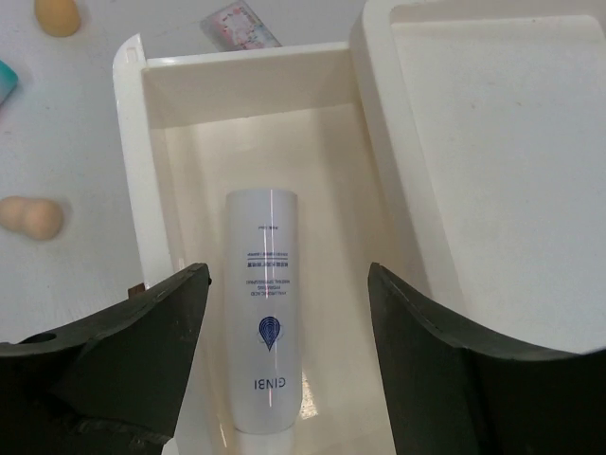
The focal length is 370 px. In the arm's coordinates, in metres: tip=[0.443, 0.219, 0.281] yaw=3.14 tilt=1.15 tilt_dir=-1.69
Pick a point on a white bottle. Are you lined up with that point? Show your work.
White bottle: at (261, 261)
Where the gripper would land if lowered straight down: (264, 288)
Offset right in the picture ≈ -0.002 m
Offset up in the picture ≈ 0.015 m
Picture right, in the arm's axes = (cos(yaw), sin(yaw)) = (cos(3.14), sin(3.14)) = (-1.000, 0.002)
Picture up, in the arm's axes = (-sin(yaw), cos(yaw)) = (-0.002, -1.000)
Move = offset right * picture right + offset up * picture up = -0.002 * (-1.000, 0.002) + 0.015 * (-0.002, -1.000) = (0.002, -0.015) m
Goal = tip + move = (0.443, 0.219) + (0.002, -0.015) = (0.445, 0.204) m
Distance to move = sqrt(0.002^2 + (-0.015)^2) = 0.015 m
Lined up (within 0.02 m)? 0.015 < 0.02, so yes
